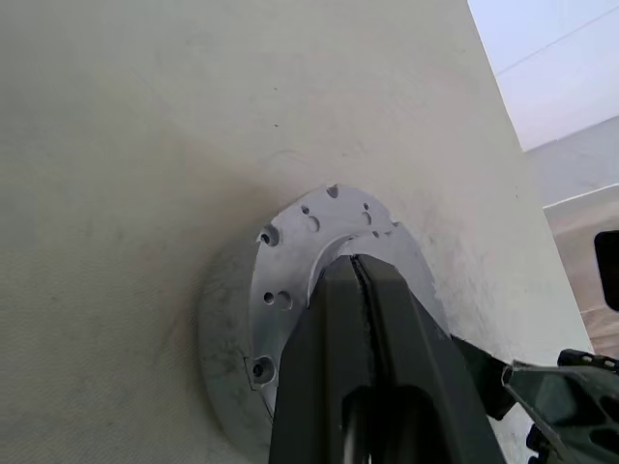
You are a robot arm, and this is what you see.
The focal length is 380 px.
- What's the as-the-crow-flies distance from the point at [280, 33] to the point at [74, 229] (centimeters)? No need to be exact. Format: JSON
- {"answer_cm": 14}
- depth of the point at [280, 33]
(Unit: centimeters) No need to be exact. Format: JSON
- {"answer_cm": 18}
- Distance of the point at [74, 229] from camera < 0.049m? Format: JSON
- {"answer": false}
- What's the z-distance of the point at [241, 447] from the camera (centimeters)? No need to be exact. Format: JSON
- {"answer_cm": 10}
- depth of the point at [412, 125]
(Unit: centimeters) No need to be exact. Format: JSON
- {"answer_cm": 26}
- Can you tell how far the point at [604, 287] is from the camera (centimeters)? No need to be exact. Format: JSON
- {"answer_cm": 18}
